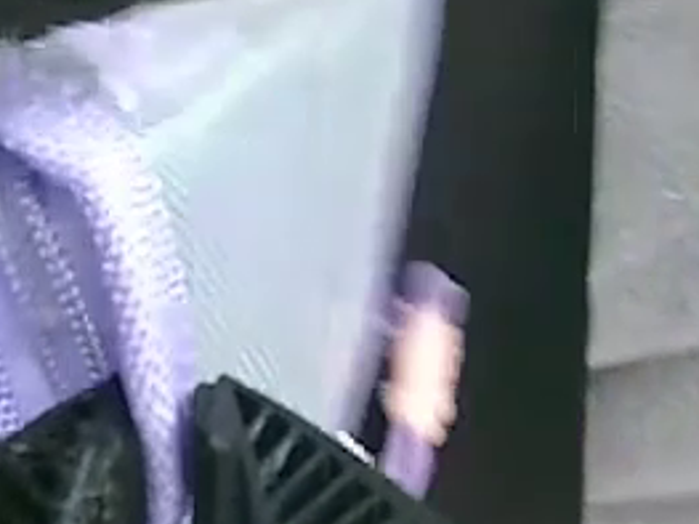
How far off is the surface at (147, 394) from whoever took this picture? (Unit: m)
0.131 m
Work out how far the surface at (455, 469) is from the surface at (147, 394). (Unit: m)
0.266 m
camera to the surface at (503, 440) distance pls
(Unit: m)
0.400 m
